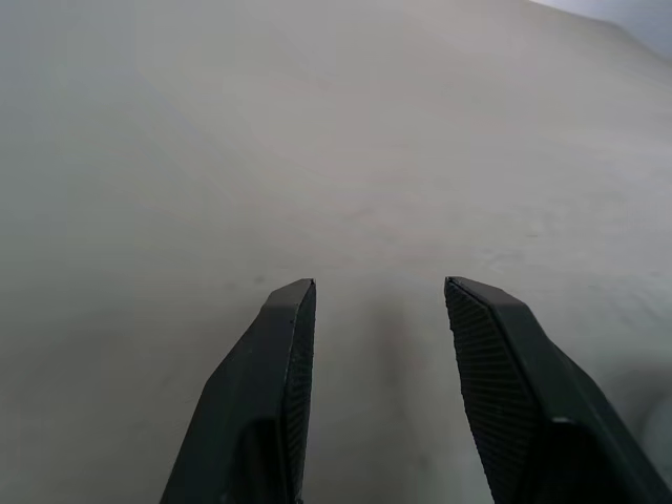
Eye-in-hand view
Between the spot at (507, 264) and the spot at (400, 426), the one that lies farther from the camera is the spot at (507, 264).
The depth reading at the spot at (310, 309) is 93 mm.
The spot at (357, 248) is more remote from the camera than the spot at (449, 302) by 45 mm.
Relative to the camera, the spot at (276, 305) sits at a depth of 80 mm.
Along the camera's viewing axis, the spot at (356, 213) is 154 mm out.
